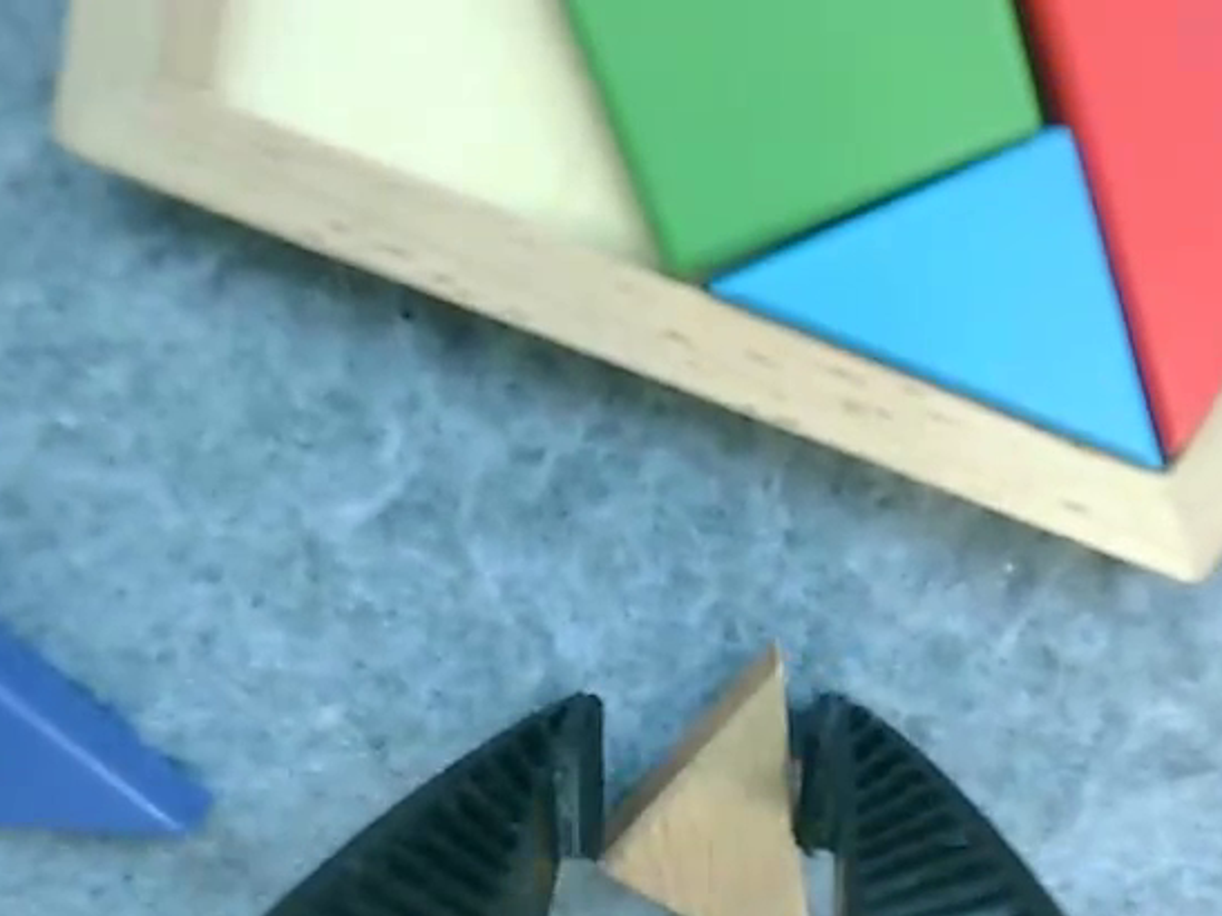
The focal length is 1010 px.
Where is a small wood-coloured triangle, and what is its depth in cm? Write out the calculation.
Location: (729, 861)
Endpoints: (609, 836), (789, 817)
Apparent size = √((789 - 609)² + (836 - 817)²) = 181 px
Real size ≈ 2.1 cm
Distance from the camera = focal length × real size / apparent size = 1010 × 2.1 / 181 = 11.7 cm
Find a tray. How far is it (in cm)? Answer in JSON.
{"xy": [595, 269], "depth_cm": 9.4}
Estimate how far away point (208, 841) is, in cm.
12.9
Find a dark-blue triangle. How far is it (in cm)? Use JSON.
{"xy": [14, 749], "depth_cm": 11.5}
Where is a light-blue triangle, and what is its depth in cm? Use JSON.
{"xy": [968, 278], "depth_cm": 9.2}
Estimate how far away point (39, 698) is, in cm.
11.6
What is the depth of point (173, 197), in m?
0.102
